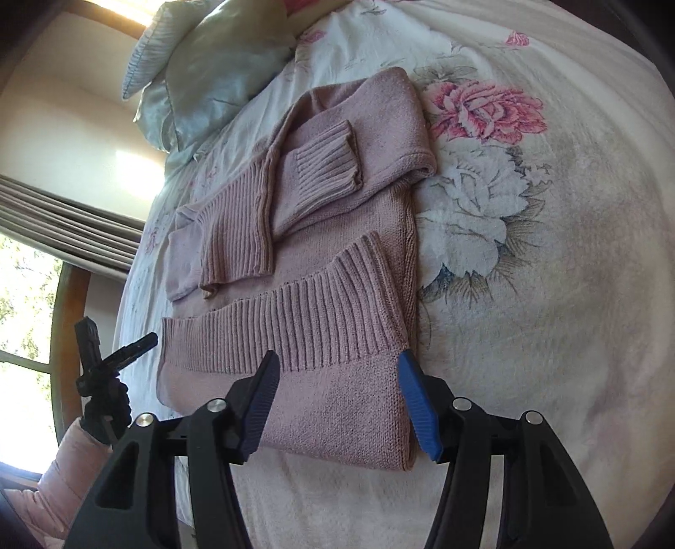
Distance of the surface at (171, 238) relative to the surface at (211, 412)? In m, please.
About 0.509 m
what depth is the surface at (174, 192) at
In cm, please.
About 66.4 cm
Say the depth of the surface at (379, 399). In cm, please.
About 14.7 cm
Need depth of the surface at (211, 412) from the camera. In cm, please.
About 7.1 cm
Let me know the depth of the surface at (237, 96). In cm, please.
About 49.5 cm
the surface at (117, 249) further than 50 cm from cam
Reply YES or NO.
YES
